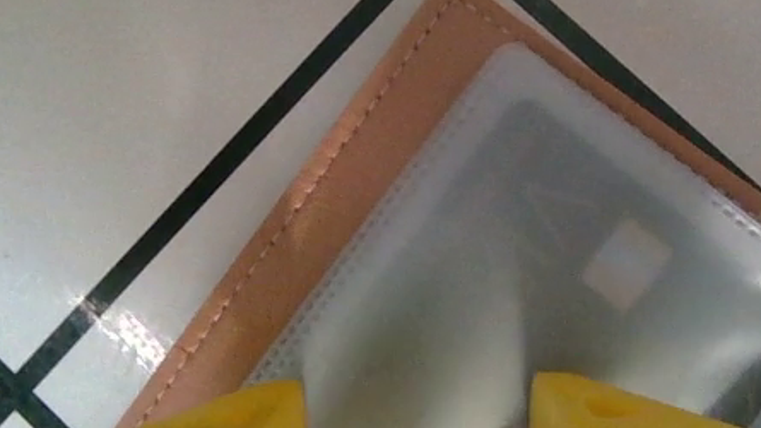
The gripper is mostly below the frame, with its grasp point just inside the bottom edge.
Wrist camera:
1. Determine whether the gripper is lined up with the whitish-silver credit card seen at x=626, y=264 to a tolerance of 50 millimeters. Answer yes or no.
Yes.
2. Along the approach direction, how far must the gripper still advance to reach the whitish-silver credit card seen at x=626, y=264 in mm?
About 12 millimeters along the axis.
